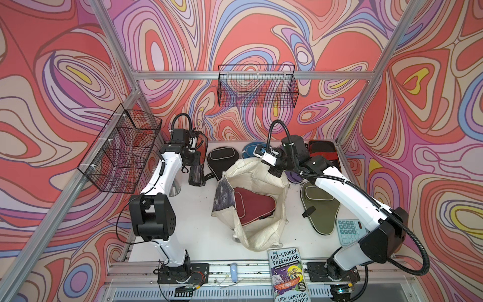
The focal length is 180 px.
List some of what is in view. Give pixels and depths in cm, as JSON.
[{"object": "green paddle case", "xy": [319, 206], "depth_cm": 91.9}]
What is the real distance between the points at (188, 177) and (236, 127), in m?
0.48
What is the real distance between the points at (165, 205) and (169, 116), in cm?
77.5
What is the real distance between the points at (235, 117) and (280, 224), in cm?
69.5
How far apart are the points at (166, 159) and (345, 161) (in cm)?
107.7
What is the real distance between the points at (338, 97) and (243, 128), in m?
0.57
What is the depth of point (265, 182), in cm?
81.6
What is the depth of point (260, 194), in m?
0.94
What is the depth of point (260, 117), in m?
1.13
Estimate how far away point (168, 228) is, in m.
0.49
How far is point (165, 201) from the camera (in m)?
0.47
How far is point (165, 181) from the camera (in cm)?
51.8
